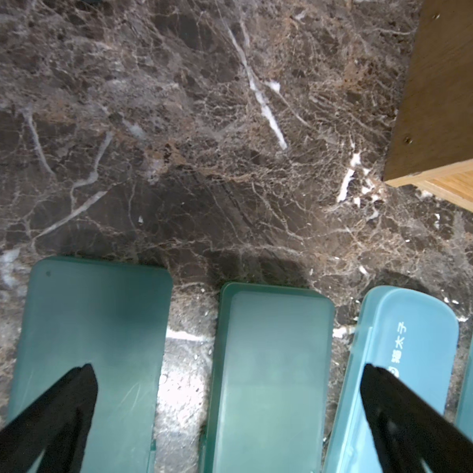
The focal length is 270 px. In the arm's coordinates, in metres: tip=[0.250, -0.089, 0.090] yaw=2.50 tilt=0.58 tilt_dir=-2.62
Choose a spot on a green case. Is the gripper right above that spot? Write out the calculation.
Green case: pixel (96, 306)
Going straight down, the gripper lands at: (204, 321)
Gap right in the image ≈ -0.058 m
Gap up in the image ≈ 0.017 m
Image right, in the arm's axes = (cos(yaw), sin(yaw)) = (cos(2.50), sin(2.50)) = (-0.801, 0.598)
Image up, in the arm's axes = (-sin(yaw), cos(yaw)) = (-0.598, -0.801)
Move = gap right × image right + gap up × image up = -0.058 × (-0.801, 0.598) + 0.017 × (-0.598, -0.801) = (0.036, -0.048) m
New position = tip + move = (0.250, -0.089) + (0.036, -0.048) = (0.286, -0.137) m
Distance to move = √(0.036² + (-0.048)²) = 0.060 m
Lined up (within 0.02 m)? 0.060 ≥ 0.02, so no
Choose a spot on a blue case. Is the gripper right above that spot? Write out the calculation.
Blue case: pixel (406, 329)
Going straight down, the gripper lands at: (204, 321)
Gap right in the image ≈ 0.137 m
Gap up in the image ≈ -0.008 m
Image right, in the arm's axes = (cos(yaw), sin(yaw)) = (cos(2.50), sin(2.50)) = (-0.801, 0.598)
Image up, in the arm's axes = (-sin(yaw), cos(yaw)) = (-0.598, -0.801)
Move = gap right × image right + gap up × image up = 0.137 × (-0.801, 0.598) + (-0.008) × (-0.598, -0.801) = (-0.105, 0.088) m
New position = tip + move = (0.250, -0.089) + (-0.105, 0.088) = (0.145, -0.001) m
Distance to move = √((-0.105)² + 0.088²) = 0.137 m
Lined up (within 0.02 m)? 0.137 ≥ 0.02, so no
